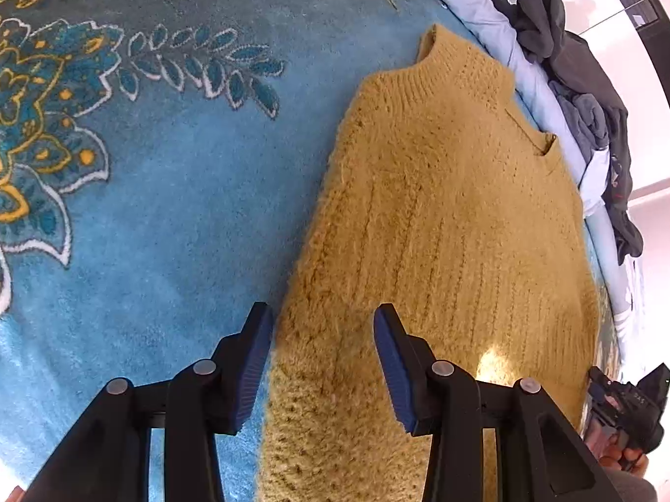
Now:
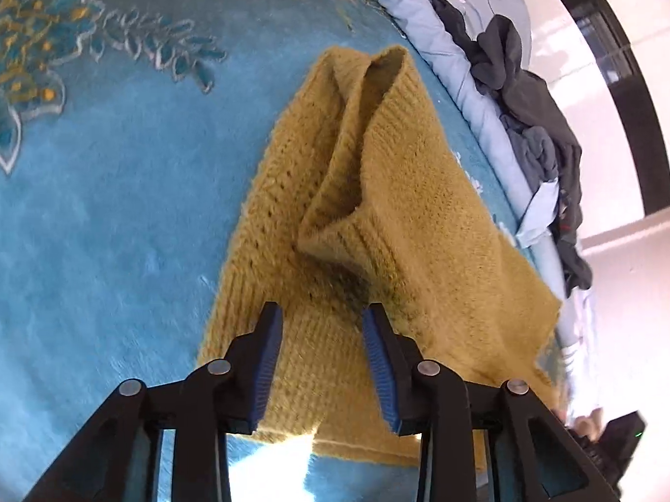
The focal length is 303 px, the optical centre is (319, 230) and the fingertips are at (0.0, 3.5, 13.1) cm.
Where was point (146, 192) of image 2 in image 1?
[236, 254]
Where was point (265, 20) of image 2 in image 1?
[311, 14]
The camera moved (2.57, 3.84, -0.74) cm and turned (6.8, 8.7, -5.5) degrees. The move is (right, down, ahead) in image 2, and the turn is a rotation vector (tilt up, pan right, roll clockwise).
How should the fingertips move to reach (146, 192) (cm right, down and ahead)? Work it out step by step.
Match in image 1: (236, 254)
Lens distortion: large, but it mostly cancels out here
Corrected for the turn = (236, 254) rotated by (-6.8, -8.7, 5.5) degrees = (178, 282)
Disparity in y = 282 − 192 = 90 px
Pixels from centre = 282 − 230 = 52 px
Depth = (focal length × move down − pixels from centre × move ahead) / disparity = (303 × 3.84 − 52 × (-0.74)) / 90 = (1163.52 − (-38.48)) / 90 = 1202 / 90 = 13.4 cm
Right of the camera ≈ -8.7 cm
Down from the camera ≈ -1.9 cm
From the fingertips = (right, down, depth) − fingertips = (-8.7, -1.9, 13.4) − (0.0, 3.5, 13.1) = (-8.7, -5.4, 0.3) cm
Would closing now pinch that exact spot? no
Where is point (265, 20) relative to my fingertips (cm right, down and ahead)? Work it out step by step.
Match in image 1: (311, 14)
Lens distortion: too large to triangulate
Estimated depth ≈ 21.8 cm
Right of the camera ≈ -4.7 cm
Down from the camera ≈ -18.6 cm
From the fingertips = (right, down, depth) − fingertips = (-4.7, -18.6, 21.8) − (0.0, 3.5, 13.1) = (-4.7, -22.1, 8.7) cm
Would closing now pinch that exact spot? no
